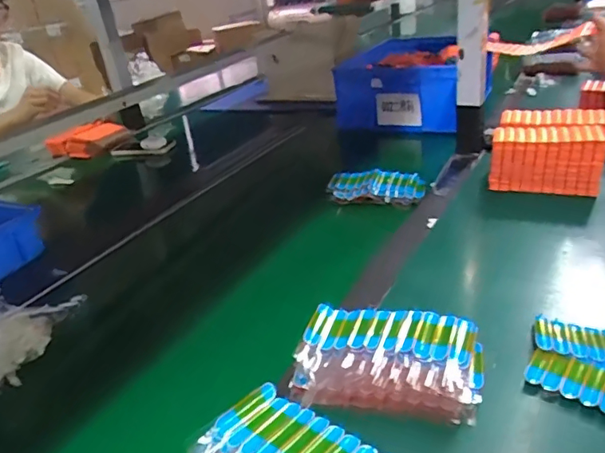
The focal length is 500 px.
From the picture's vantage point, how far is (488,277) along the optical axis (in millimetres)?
770

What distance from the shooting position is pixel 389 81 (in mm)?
1104

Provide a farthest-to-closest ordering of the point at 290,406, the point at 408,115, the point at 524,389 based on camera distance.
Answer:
the point at 408,115 → the point at 524,389 → the point at 290,406

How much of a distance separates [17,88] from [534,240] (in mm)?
1592

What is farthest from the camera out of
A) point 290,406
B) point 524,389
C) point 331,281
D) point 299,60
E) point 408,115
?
point 299,60

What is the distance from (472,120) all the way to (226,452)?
79.2 centimetres

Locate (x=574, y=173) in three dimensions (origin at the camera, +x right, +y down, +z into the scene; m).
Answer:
(0.415, -0.081, 0.769)

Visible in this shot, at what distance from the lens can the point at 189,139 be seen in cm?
145.8

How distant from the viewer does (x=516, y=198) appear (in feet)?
2.639

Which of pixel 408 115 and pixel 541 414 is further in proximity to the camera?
pixel 408 115

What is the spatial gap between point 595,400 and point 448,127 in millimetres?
774

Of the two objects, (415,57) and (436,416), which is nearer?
(436,416)

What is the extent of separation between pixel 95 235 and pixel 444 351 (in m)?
1.318

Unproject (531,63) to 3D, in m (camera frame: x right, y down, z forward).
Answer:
(0.670, -0.476, 1.468)

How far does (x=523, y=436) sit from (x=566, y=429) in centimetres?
3.8

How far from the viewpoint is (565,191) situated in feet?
2.584

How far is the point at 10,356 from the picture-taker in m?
0.555

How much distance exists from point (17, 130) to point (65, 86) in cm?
40.4

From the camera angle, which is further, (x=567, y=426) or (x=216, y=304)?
(x=216, y=304)

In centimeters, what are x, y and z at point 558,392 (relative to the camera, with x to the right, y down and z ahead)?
(22.7, 14.8, 44.7)

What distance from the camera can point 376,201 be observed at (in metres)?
0.820

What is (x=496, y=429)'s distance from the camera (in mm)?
429

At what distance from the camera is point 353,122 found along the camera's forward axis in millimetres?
1183
